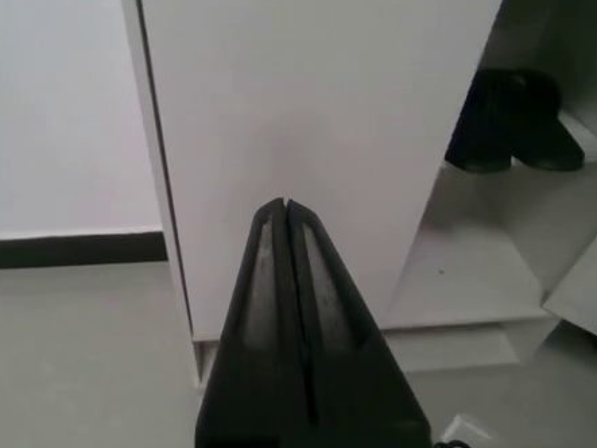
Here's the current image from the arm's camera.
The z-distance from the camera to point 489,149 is forty-five centimetres.
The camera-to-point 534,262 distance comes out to sixty centimetres.
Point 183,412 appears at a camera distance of fifty-five centimetres.
